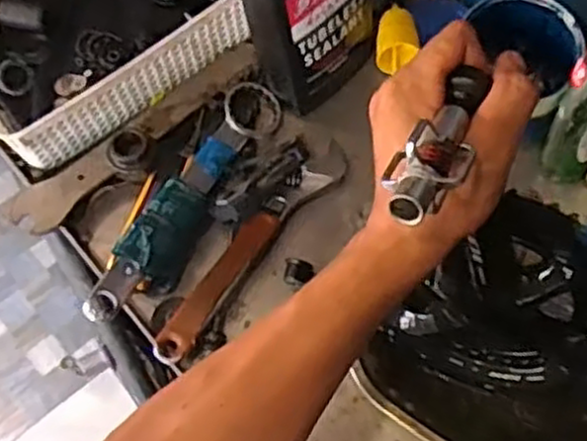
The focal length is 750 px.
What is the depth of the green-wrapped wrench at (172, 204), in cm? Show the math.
Edges: (258, 83), (102, 322)
Physical size across the view ~ 24.1 cm
Size in the image = sqrt((258 - 102)**2 + (322 - 83)**2) = 285 px
Depth = focal length * physical size / size in the image = 750 * 24.1 / 285 = 63.4 cm
